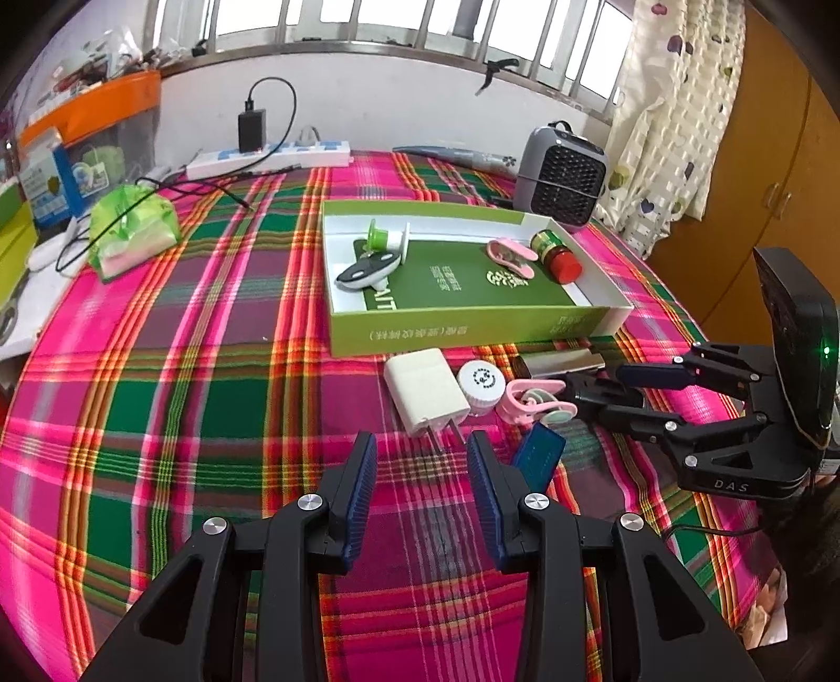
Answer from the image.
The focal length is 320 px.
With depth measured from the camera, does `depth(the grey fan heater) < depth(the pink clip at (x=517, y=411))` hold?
no

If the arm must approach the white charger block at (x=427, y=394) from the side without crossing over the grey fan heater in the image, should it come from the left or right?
left

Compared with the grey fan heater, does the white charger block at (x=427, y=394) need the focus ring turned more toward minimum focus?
yes

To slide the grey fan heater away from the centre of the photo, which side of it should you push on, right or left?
left

